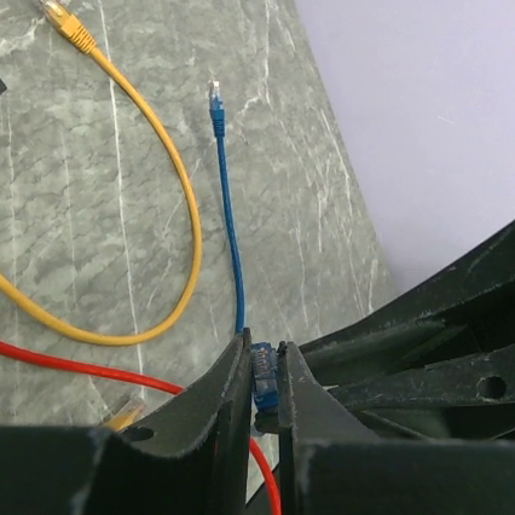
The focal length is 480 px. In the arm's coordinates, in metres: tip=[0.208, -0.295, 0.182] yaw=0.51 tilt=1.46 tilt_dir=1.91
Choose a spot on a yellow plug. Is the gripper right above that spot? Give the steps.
Yellow plug: at (64, 21)
Where the gripper would land: (2, 415)
Offset right in the picture: about -0.042 m (measured parallel to the ground, though from here the point appears right of the landing spot)
Offset up in the picture: about 0.248 m
Picture right, in the arm's axes = (cos(yaw), sin(yaw)) = (cos(0.51), sin(0.51)) = (0.873, 0.488)
Picture up, in the arm's axes = (-sin(yaw), cos(yaw)) = (-0.488, 0.873)
Move = offset right * picture right + offset up * picture up = -0.042 * (0.873, 0.488) + 0.248 * (-0.488, 0.873) = (-0.158, 0.196) m
Goal = tip + move = (0.208, -0.295) + (-0.158, 0.196) = (0.050, -0.099) m
Length of the move = sqrt((-0.158)^2 + 0.196^2) = 0.252 m
Lined up (within 0.02 m)? 0.252 >= 0.02, so no
